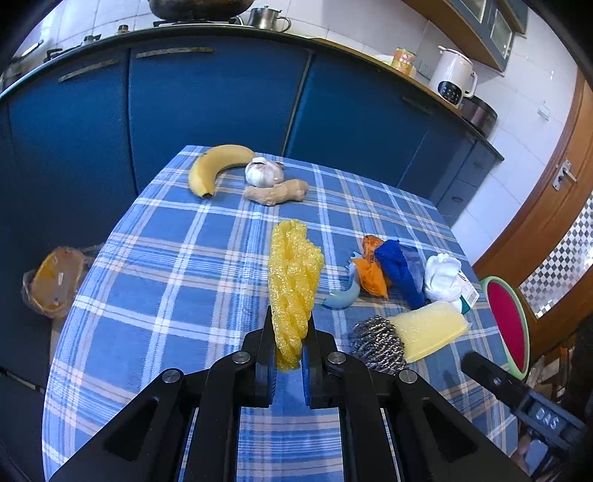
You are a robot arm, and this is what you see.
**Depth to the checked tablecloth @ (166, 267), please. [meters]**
approx. 0.195 m

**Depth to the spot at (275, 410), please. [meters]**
approx. 0.138 m

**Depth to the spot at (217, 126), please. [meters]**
approx. 0.432 m

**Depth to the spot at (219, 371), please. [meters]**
approx. 0.070 m

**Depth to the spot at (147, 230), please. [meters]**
approx. 0.218 m

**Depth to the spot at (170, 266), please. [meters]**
approx. 0.198 m

